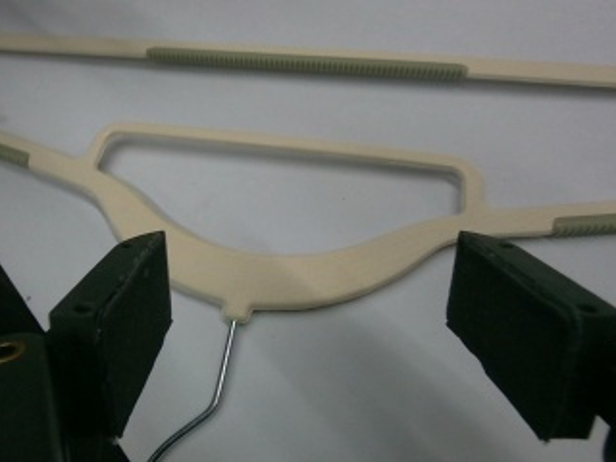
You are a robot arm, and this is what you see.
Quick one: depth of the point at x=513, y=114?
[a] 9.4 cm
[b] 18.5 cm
[b]
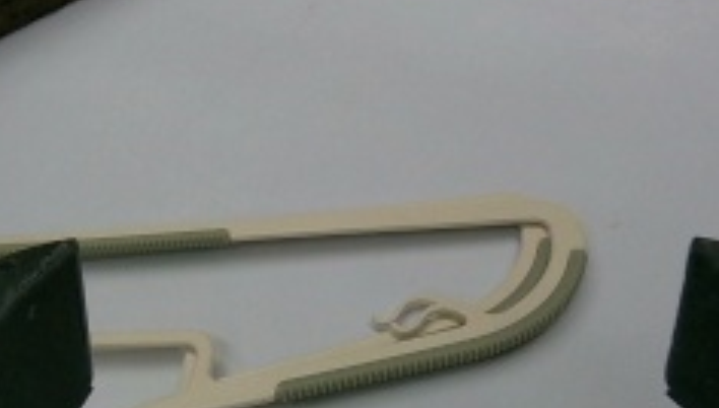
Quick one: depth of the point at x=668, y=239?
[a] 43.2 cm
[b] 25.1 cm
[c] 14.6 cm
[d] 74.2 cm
[b]
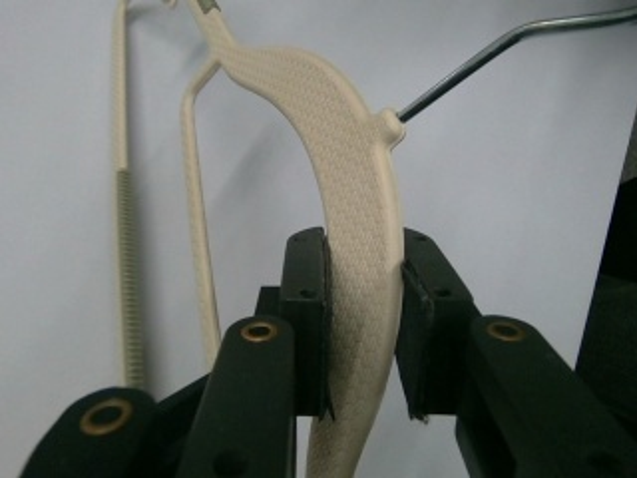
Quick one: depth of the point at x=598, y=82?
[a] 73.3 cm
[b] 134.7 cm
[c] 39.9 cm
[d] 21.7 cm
[d]
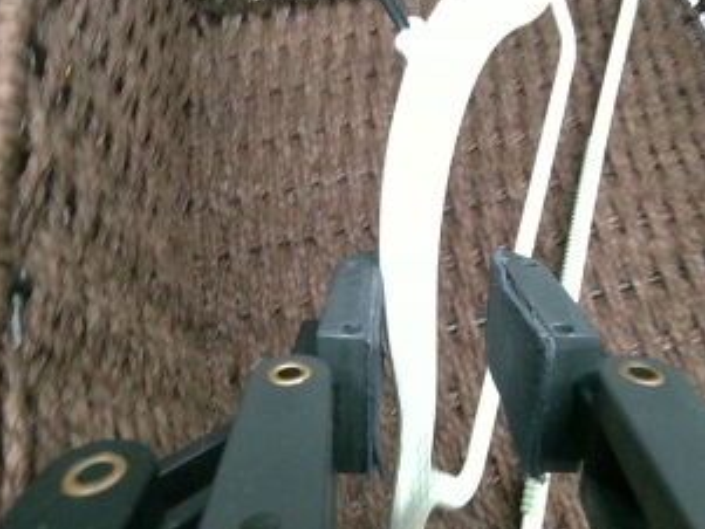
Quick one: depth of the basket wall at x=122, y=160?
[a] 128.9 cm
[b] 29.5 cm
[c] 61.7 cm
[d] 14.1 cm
[d]
